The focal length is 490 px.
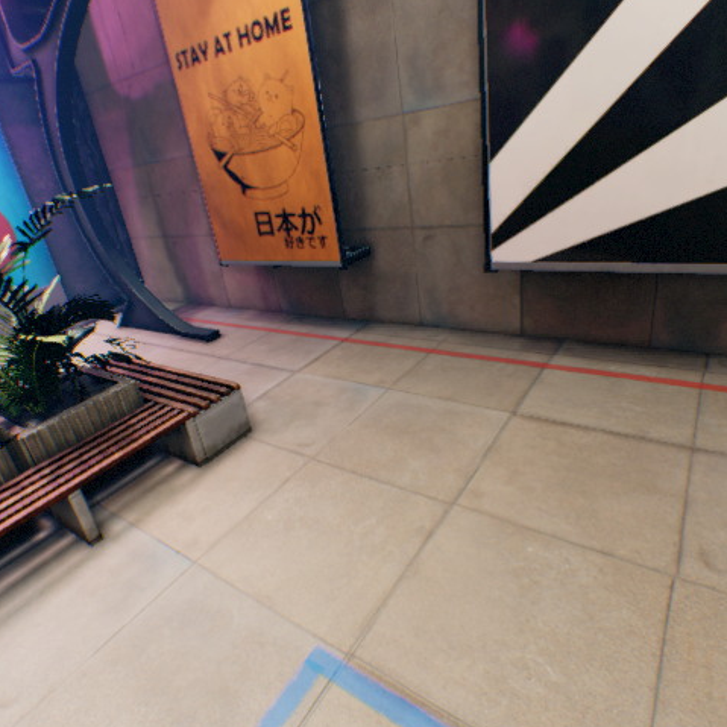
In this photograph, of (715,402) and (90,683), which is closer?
(90,683)

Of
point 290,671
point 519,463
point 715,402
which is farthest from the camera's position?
point 715,402

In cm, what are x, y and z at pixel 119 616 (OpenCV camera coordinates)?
(-176, 181, 338)

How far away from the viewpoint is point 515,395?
5464 millimetres

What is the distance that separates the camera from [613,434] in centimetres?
463

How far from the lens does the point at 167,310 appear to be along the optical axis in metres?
9.02

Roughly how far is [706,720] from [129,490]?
459 centimetres

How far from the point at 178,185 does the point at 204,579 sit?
26.7 feet

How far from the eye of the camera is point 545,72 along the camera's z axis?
4.67 m

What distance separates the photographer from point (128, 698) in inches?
112

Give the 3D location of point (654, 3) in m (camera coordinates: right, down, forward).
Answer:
(2.34, -2.92, 4.09)

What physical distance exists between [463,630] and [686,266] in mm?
3892

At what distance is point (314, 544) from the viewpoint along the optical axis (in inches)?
150

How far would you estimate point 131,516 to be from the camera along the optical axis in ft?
14.3

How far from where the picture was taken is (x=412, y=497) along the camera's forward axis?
418 cm

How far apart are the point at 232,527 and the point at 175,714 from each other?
1474 mm

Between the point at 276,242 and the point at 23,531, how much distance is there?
197 inches

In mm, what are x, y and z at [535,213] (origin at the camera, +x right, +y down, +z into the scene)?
(1788, -1592, 5257)

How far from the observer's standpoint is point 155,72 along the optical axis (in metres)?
8.44

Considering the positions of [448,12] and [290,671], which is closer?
[290,671]

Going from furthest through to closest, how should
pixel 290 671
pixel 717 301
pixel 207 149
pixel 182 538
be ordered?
pixel 207 149 → pixel 717 301 → pixel 182 538 → pixel 290 671

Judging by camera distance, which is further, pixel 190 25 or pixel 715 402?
pixel 190 25

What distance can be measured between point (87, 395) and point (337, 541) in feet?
10.1
